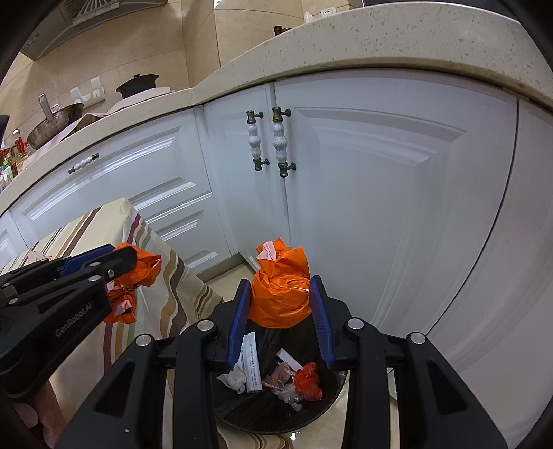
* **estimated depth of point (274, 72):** 9 inches.
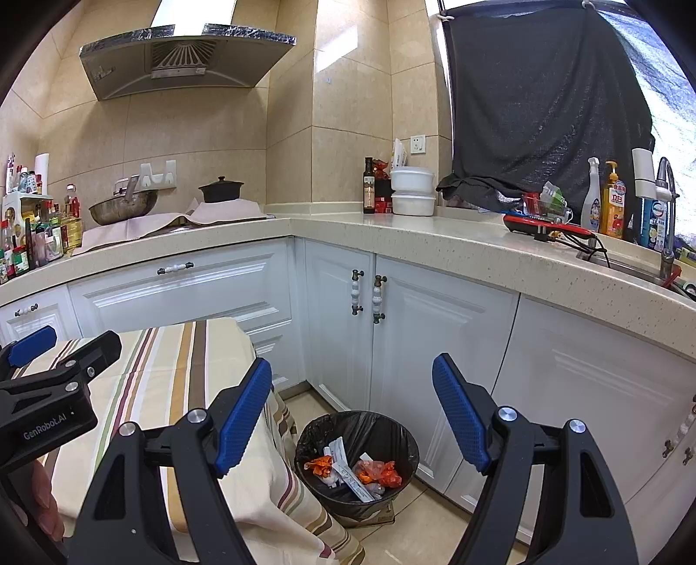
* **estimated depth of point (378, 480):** 20 inches.
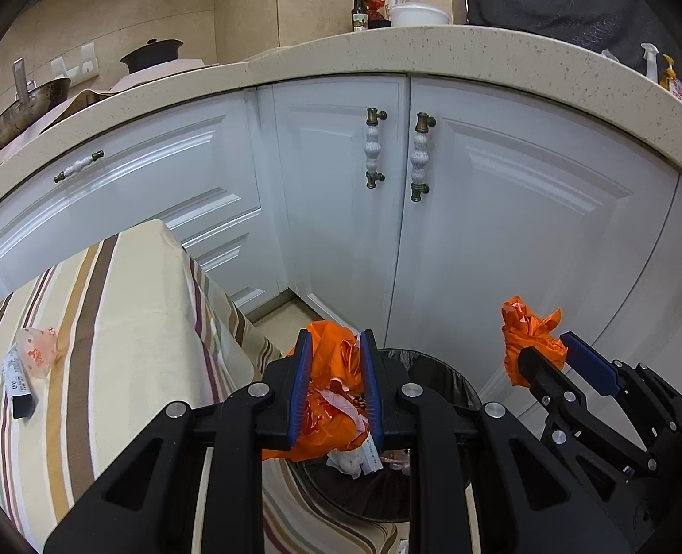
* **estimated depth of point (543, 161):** 8 inches.
